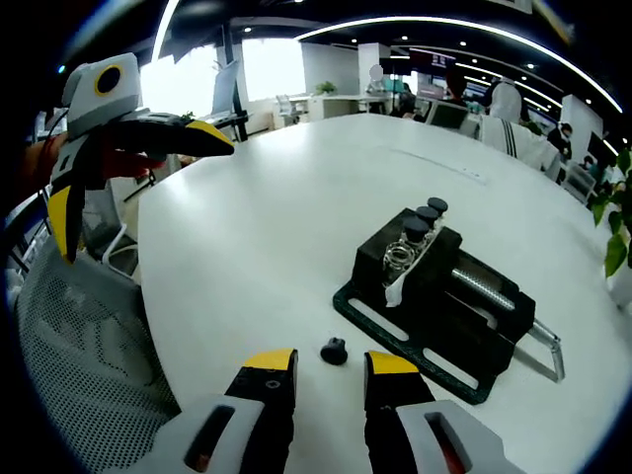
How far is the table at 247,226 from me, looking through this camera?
It's 25.7 cm away.
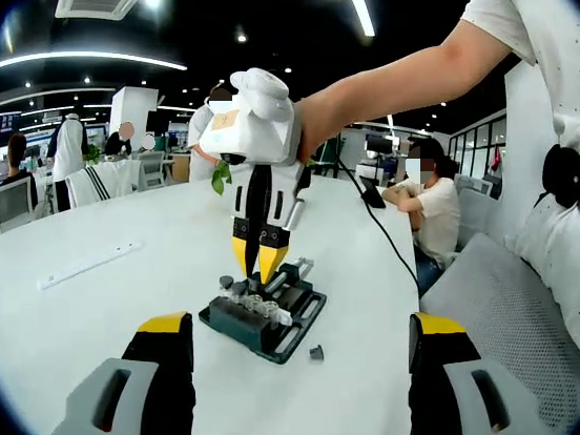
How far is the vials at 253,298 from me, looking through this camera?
It's 25.5 cm away.
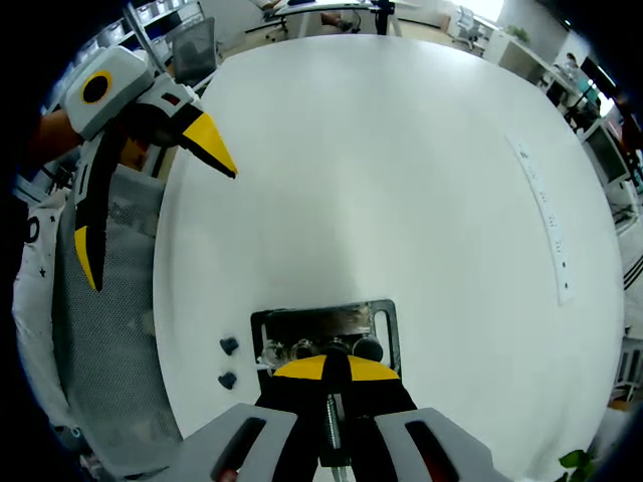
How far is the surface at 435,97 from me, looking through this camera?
It's 26.3 cm away.
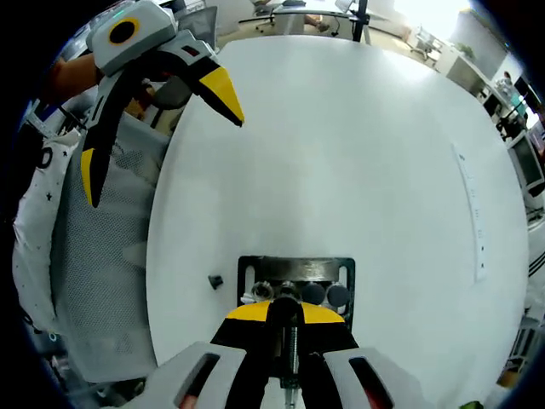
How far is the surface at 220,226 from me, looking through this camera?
It's 22.3 cm away.
